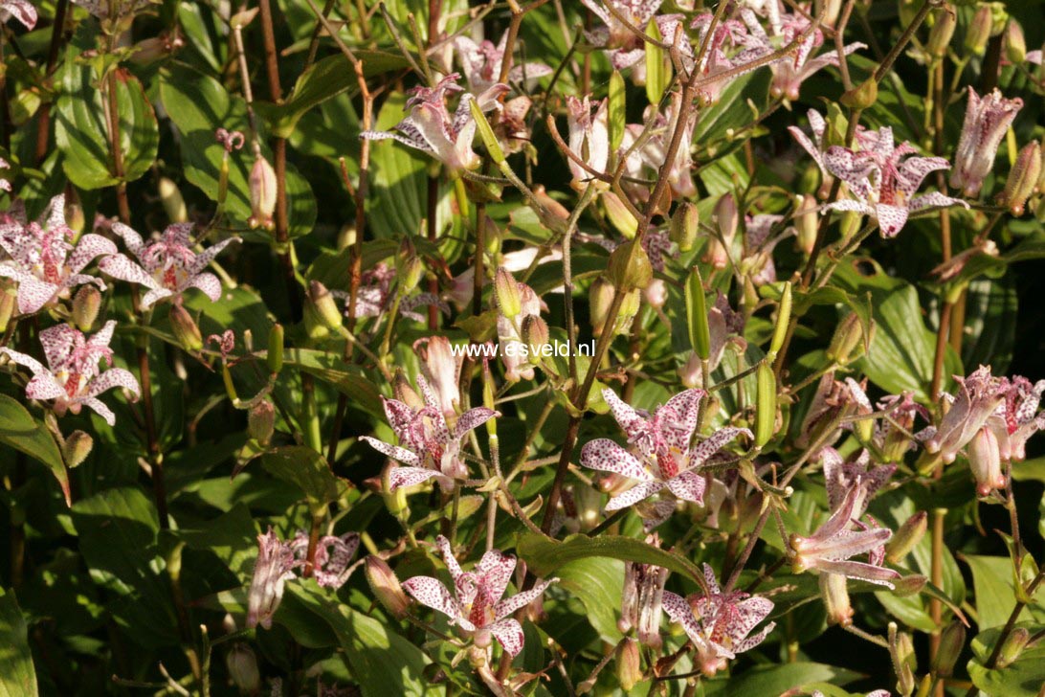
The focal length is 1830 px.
As the crow flies, point (632, 262) to the green leaf near (598, 548) is 6 centimeters.
Measured in 3D, the distance from the toad lily flower near (658, 449) to the green seed pod near (697, 315) is 4 centimeters.
Seen from the camera, of the purple spotted bud near (261, 193) and the toad lily flower near (658, 449) the further one is the purple spotted bud.
